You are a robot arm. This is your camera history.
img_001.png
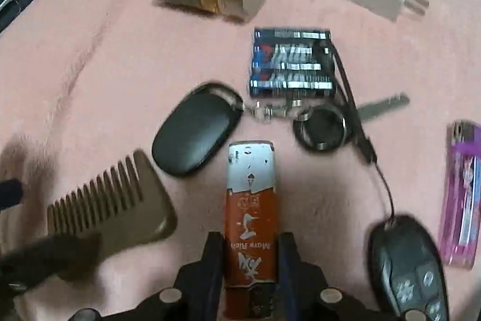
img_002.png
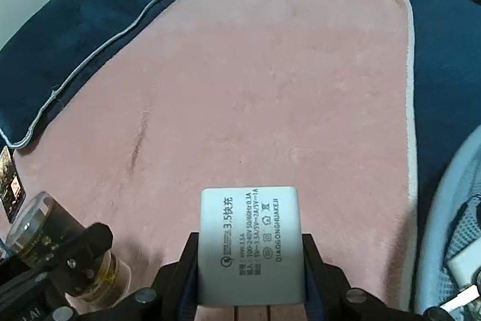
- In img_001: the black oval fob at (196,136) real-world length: 0.057 m
